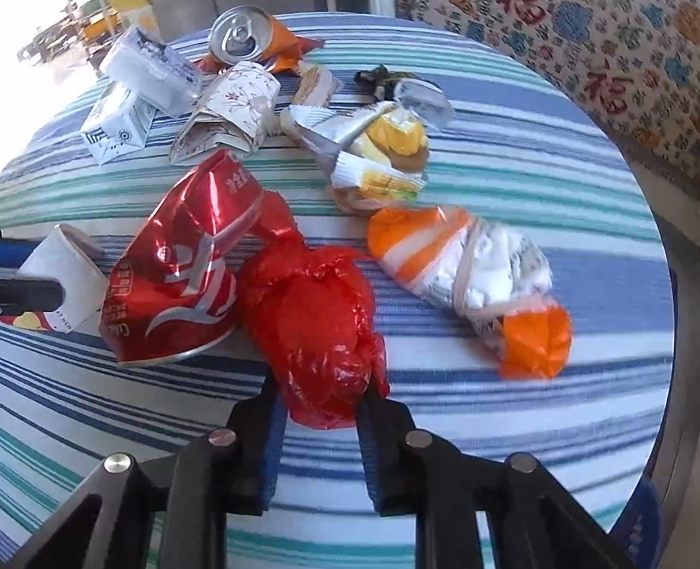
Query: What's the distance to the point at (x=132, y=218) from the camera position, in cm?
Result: 18
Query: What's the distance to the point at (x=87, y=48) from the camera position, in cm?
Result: 126
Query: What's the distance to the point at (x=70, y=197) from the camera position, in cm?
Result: 19
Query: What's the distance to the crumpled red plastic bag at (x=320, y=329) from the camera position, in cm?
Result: 10
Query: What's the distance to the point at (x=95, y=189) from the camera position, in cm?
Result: 19
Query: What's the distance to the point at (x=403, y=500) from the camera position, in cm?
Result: 7
